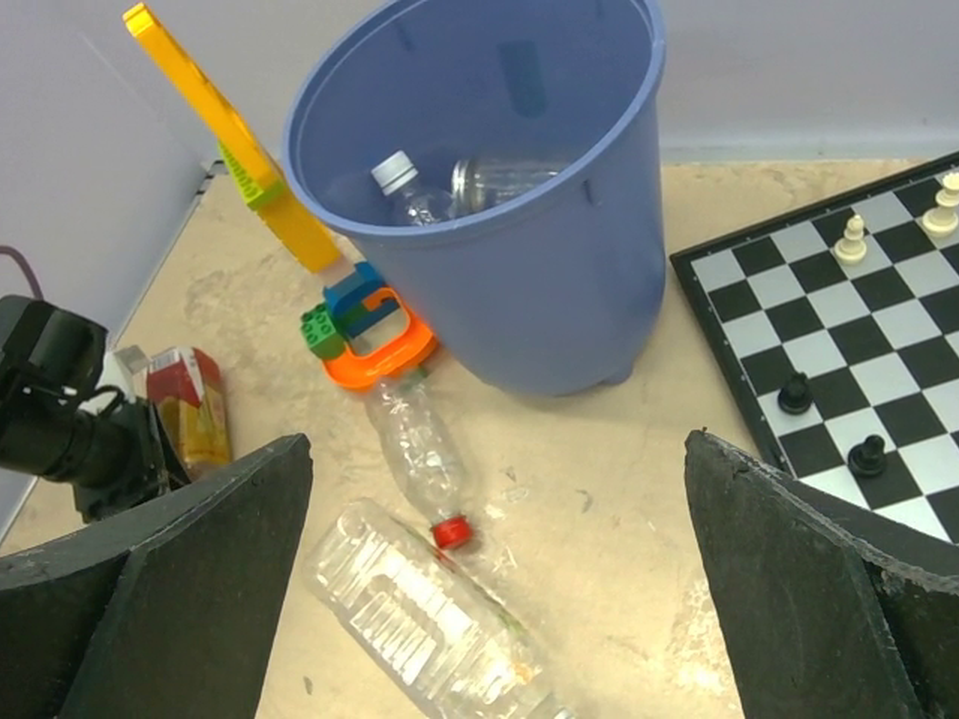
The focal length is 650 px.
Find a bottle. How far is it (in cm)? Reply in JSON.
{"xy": [441, 635], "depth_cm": 43.4}
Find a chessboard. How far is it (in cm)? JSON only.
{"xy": [913, 358], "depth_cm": 48.1}
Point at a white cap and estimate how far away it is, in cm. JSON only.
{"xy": [391, 173], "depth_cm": 48.9}
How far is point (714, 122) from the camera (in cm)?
64.9
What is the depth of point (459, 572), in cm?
47.1
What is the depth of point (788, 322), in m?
0.525
